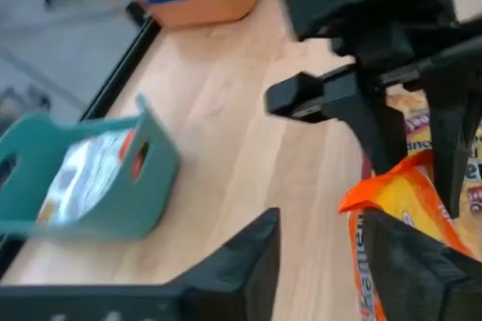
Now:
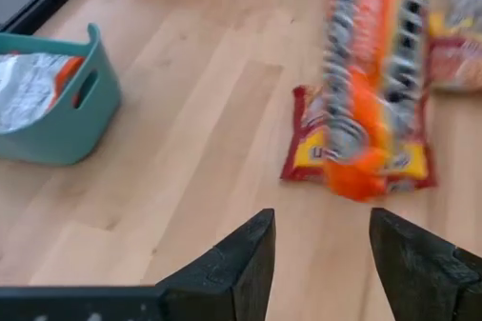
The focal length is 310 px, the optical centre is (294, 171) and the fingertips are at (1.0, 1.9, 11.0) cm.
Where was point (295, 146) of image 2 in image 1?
[367, 174]
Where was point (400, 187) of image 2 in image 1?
out of view
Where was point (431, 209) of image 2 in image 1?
out of view
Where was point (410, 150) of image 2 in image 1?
out of view
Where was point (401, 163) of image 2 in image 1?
out of view
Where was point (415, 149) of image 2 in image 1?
out of view
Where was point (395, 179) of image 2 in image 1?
out of view
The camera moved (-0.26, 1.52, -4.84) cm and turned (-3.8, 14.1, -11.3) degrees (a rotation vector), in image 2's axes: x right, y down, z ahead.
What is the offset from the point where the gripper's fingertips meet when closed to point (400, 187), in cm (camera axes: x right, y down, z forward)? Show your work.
Match in image 1: out of view, so can't triangulate
Depth by eye: about 30.0 cm
Right of the camera = (x - centre x) * depth / focal length = (400 - 294) * 30.0 / 310 = 10.3 cm
Down from the camera = (y - centre y) * depth / focal length = (187 - 171) * 30.0 / 310 = 1.5 cm
Offset = (right, down, depth) - fingertips = (10.3, 1.5, 30.0) - (1.0, 1.9, 11.0) = (9.3, -0.4, 19.0) cm
Would the fingertips close on that exact spot? no
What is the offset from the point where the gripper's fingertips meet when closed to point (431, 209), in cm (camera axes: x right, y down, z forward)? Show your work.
Match in image 1: out of view, so can't triangulate
Depth by eye: about 29.7 cm
Right of the camera = (x - centre x) * depth / focal length = (431 - 294) * 29.7 / 310 = 13.1 cm
Down from the camera = (y - centre y) * depth / focal length = (209 - 171) * 29.7 / 310 = 3.6 cm
Offset = (right, down, depth) - fingertips = (13.1, 3.6, 29.7) - (1.0, 1.9, 11.0) = (12.1, 1.7, 18.7) cm
Would the fingertips close on that exact spot? no
